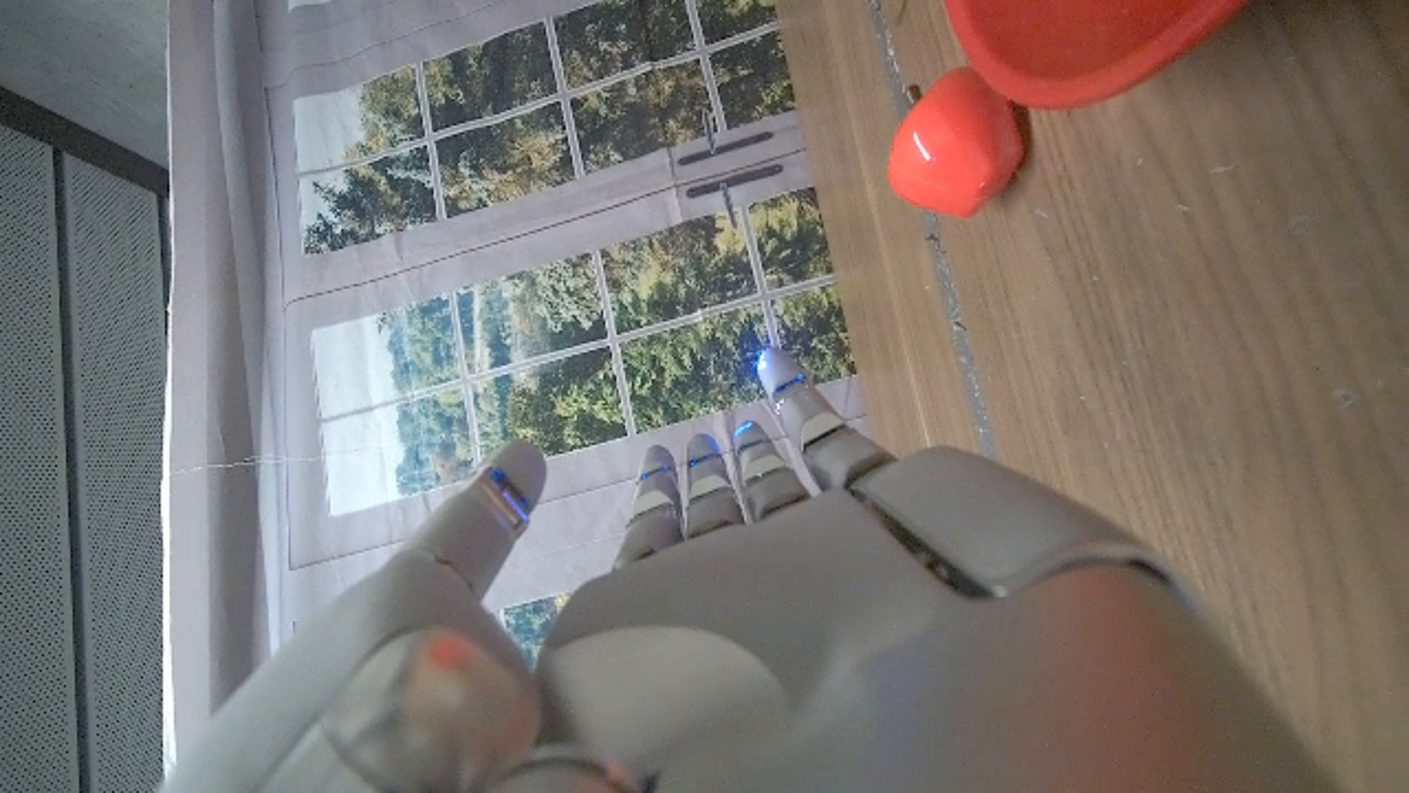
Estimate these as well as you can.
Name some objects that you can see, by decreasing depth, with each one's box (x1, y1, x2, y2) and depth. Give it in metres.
1. window print curtain: [170, 0, 865, 738], 0.667 m
2. red plastic bowl: [947, 0, 1246, 108], 0.157 m

